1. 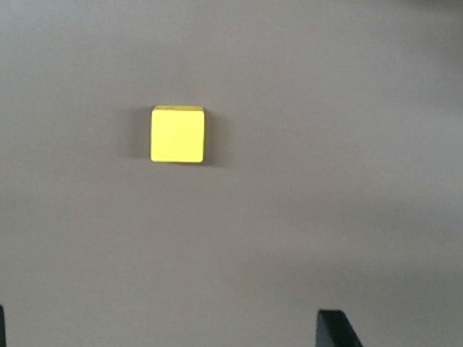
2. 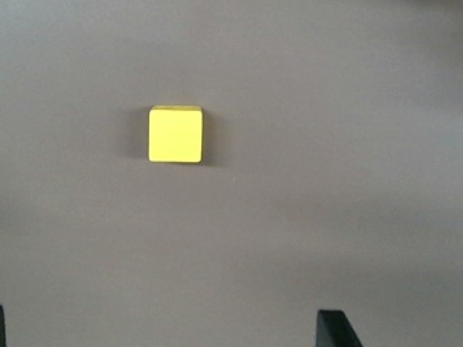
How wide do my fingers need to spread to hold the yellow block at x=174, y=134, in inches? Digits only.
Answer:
2.1
